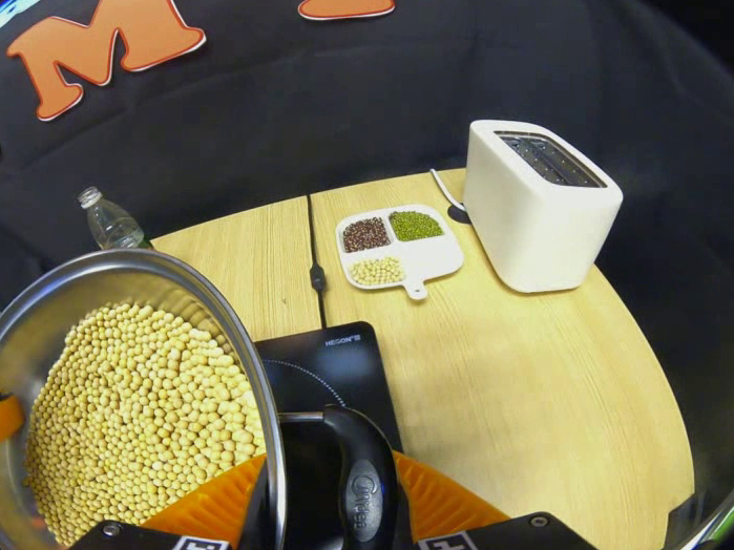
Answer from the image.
Which one is less deep in the scene, the point at 524,231 or the point at 405,277? Answer in a sentence. Comparing the point at 524,231 and the point at 405,277, the smaller distance from the camera belongs to the point at 524,231.
Which of the two, the point at 549,444 or the point at 62,315, is further from the camera? Answer in a sentence. Looking at the point at 549,444 and the point at 62,315, the one further back is the point at 549,444.
Which is nearer to us in this shot, the point at 439,448 or the point at 563,111? Answer in a sentence. Weighing the point at 439,448 against the point at 563,111 for camera distance, the nearer is the point at 439,448.
Depth reading at the point at 350,112 (centimeters)? Answer in a sentence. Relative to the camera, the point at 350,112 sits at a depth of 53.1 cm.
Please determine how far apart the point at 549,444 and the point at 405,277 are. [centimeters] Answer in a sentence. The point at 405,277 lies at a distance from the point at 549,444 of about 25.4 cm.
